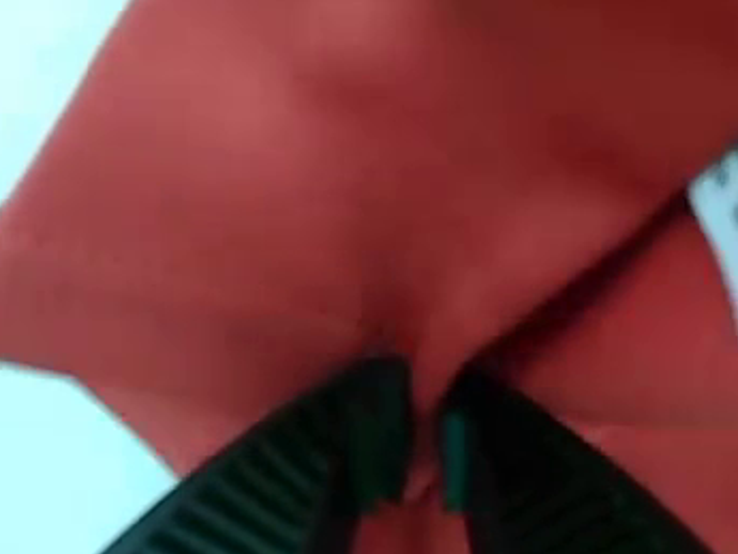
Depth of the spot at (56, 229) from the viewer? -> About 0.123 metres.
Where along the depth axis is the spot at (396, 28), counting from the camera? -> About 0.106 metres.
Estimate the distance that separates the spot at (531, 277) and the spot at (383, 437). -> About 0.027 metres.
